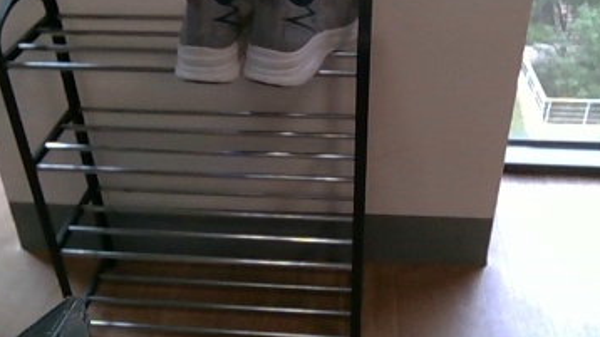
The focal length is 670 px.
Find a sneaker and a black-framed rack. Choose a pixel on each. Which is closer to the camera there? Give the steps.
Sneaker: at (305, 12), depth ~ 76.8 cm
Black-framed rack: at (253, 247), depth ~ 121.6 cm
Depths: 76.8 < 121.6
Answer: sneaker
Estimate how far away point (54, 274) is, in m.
1.236
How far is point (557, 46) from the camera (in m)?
1.404
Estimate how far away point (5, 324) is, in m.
1.129
